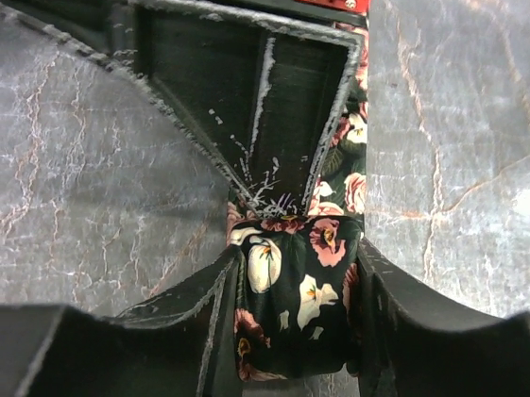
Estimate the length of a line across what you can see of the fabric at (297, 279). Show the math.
True span ≈ 5.1 cm
Edge pixels: (295, 216), (302, 377)
Span in pixels = √((302 − 295)² + (377 − 216)²) = 161 px
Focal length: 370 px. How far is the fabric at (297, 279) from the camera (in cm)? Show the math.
Depth = focal length × true span ÷ span in pixels = 370 × 5.1 ÷ 161 = 11.7 cm
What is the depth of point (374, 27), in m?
0.225
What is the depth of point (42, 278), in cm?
14.1
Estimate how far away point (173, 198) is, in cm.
16.2
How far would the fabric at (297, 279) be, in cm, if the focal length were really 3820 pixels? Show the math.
Depth = focal length × true span ÷ span in pixels = 3820 × 5.1 ÷ 161 = 121.0 cm
